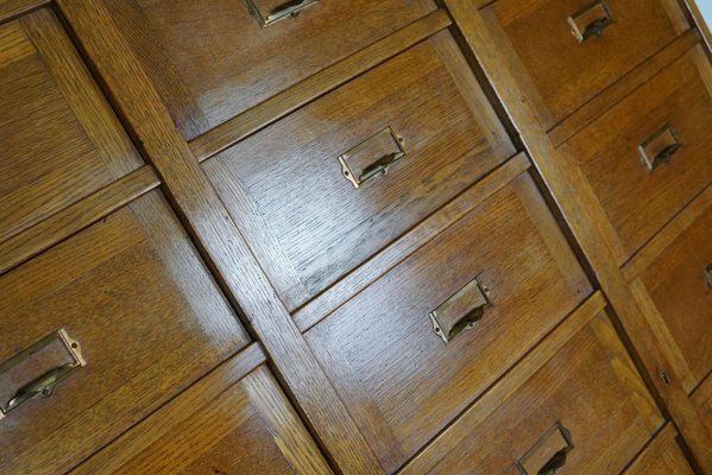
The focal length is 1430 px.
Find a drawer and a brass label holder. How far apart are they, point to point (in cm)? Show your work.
Drawer: pixel (354, 150), depth ≈ 163.0 cm
Brass label holder: pixel (461, 310), depth ≈ 167.7 cm
Offset across the image ≈ 22.3 cm
Depth offset = 167.7 − 163.0 = 4.7 cm
Straight-line distance = √(offset across the image² + depth offset²) = √(22.3² + 4.7²) = 22.8 cm
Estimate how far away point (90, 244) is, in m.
1.453
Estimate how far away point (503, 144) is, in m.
1.770
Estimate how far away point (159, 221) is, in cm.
149.0
